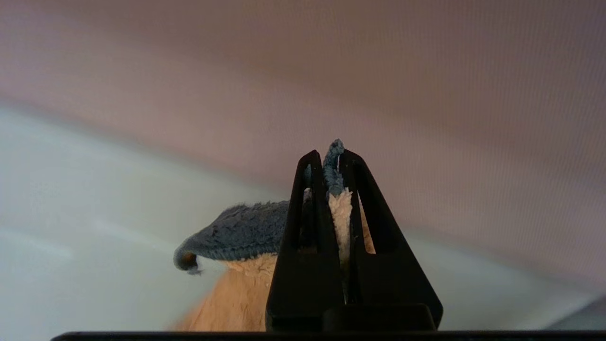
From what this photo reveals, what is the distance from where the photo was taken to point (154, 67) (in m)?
0.18

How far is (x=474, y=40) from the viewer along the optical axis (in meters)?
0.16

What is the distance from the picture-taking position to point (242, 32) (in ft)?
0.55

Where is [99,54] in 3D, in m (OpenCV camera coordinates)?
(-0.122, -0.072, 0.182)

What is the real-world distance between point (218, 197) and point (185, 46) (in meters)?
0.11

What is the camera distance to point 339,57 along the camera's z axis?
169 millimetres

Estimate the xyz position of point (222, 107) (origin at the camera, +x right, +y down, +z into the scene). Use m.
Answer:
(-0.051, -0.042, 0.194)

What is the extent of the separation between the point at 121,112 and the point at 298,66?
0.12 m

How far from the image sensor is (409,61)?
0.543ft

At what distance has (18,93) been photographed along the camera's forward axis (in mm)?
203

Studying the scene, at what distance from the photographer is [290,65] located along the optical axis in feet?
0.57

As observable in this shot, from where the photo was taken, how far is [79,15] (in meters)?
0.17

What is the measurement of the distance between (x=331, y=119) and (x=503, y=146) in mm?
107

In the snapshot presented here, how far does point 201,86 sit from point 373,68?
0.336 ft
